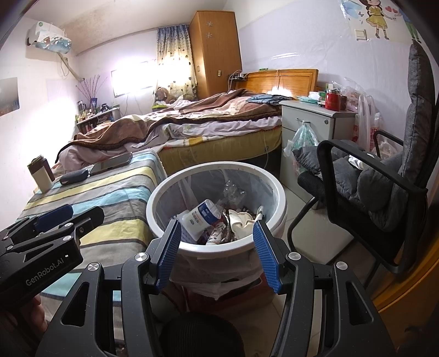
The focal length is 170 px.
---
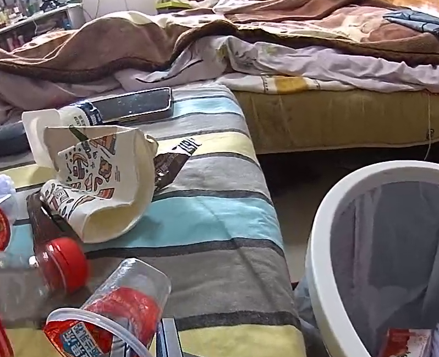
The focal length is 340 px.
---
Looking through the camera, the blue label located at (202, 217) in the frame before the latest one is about 305 millimeters away.
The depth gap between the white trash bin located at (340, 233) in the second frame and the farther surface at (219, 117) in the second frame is 128 millimeters.
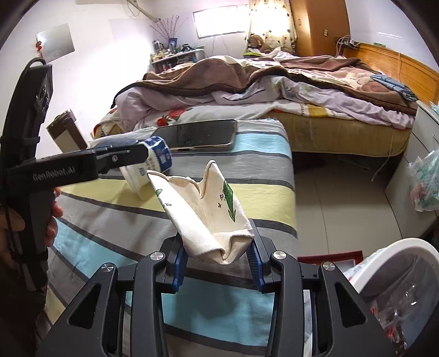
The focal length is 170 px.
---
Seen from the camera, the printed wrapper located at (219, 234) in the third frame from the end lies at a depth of 294 millimeters.
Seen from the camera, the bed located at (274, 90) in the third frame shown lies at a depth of 569 millimeters.
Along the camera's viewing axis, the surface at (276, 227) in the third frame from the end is 209 millimeters out.
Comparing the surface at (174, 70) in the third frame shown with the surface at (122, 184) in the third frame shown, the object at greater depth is the surface at (174, 70) in the third frame shown.
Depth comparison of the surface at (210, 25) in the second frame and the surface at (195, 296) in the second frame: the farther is the surface at (210, 25) in the second frame.
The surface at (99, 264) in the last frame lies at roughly 136 millimeters from the camera.
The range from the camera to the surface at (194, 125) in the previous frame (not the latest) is 344 millimeters.
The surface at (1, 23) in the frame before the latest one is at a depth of 2095 millimeters.
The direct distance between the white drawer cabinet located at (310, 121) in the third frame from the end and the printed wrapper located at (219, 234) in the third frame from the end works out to 753 millimeters.
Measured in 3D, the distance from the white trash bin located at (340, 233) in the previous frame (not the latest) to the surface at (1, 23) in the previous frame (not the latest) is 2864 millimeters.
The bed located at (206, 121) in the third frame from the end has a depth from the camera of 1043 millimeters.
